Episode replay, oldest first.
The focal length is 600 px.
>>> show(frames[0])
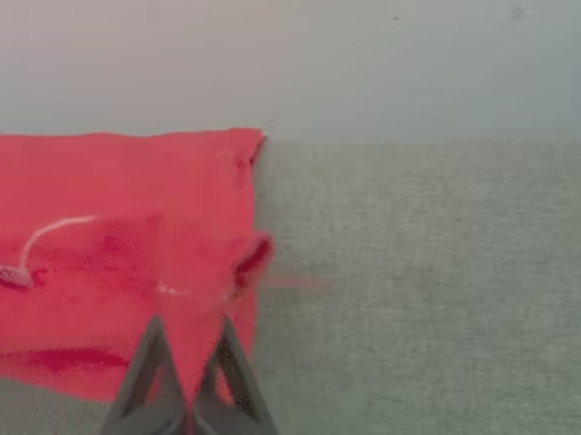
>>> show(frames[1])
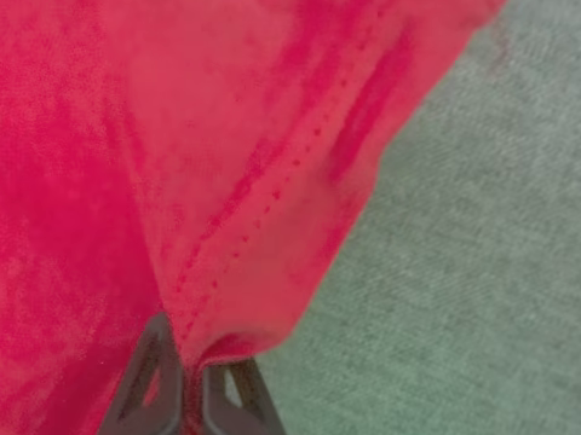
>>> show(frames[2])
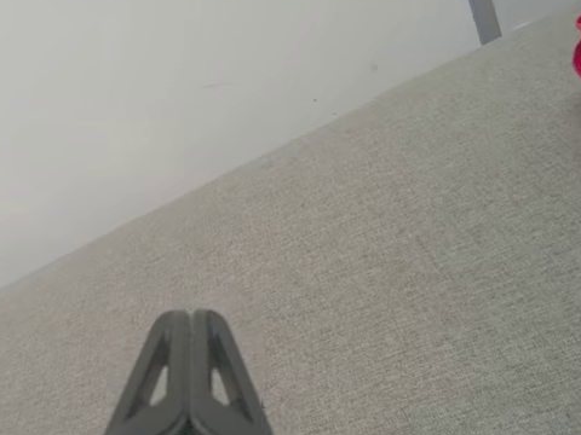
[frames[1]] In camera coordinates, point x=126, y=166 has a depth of 0.108 m.
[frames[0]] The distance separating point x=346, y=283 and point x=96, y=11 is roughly 0.285 m.
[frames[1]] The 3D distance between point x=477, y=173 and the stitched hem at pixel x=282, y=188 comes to 0.037 m.
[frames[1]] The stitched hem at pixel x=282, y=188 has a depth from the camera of 0.106 m.
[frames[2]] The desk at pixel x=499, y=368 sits 0.222 m from the camera.
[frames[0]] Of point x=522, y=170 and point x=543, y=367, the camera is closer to point x=543, y=367.
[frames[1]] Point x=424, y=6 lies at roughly 0.111 m from the camera.
